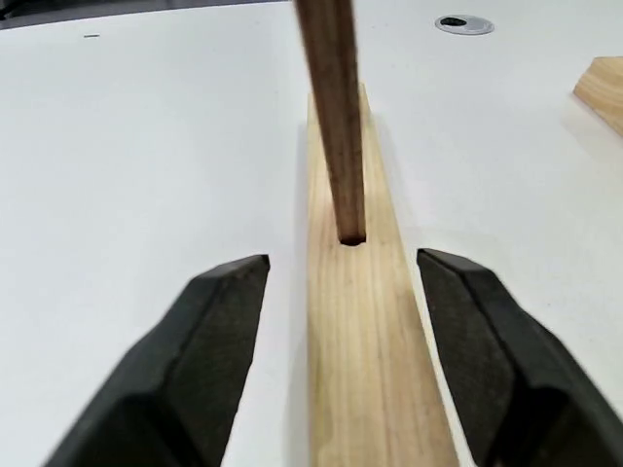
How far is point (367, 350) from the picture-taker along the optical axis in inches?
3.58

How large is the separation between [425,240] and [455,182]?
5.7cm

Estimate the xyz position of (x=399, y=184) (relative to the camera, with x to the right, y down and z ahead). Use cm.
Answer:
(4.9, -4.2, 19.1)

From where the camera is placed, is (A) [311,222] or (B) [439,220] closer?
(A) [311,222]

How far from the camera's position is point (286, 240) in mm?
164

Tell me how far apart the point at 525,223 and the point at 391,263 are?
11.2cm

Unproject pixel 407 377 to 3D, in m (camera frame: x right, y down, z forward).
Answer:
(0.024, 0.038, 0.086)

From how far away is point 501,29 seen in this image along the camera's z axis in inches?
13.33

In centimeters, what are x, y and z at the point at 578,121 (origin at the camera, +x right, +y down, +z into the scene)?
(20.4, -10.2, 23.4)

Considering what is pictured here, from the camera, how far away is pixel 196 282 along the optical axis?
0.07 m

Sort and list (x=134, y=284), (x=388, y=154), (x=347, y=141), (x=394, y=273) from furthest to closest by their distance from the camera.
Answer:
1. (x=388, y=154)
2. (x=134, y=284)
3. (x=394, y=273)
4. (x=347, y=141)

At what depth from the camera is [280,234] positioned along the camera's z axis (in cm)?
16.6

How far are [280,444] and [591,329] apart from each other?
0.14 meters

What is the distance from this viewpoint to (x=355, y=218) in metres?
0.10

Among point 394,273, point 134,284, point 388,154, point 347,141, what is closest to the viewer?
point 347,141

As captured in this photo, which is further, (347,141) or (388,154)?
(388,154)

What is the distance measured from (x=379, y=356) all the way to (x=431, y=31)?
385mm

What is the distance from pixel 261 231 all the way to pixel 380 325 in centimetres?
9.7

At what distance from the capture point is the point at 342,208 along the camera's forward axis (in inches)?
3.90

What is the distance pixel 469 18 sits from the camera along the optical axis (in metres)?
0.35

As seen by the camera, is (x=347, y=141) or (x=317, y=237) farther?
(x=317, y=237)

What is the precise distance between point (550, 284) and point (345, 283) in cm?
11.1

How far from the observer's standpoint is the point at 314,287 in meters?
0.11
